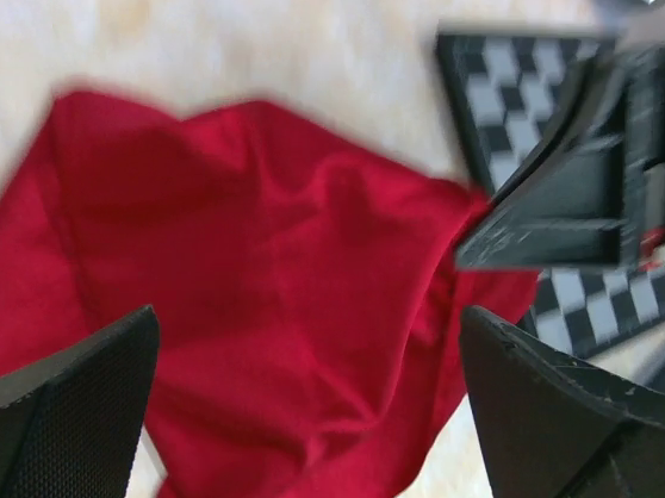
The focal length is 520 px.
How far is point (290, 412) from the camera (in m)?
0.292
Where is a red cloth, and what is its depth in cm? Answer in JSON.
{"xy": [224, 217], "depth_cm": 30.3}
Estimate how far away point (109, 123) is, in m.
0.303
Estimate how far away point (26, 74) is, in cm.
30.1
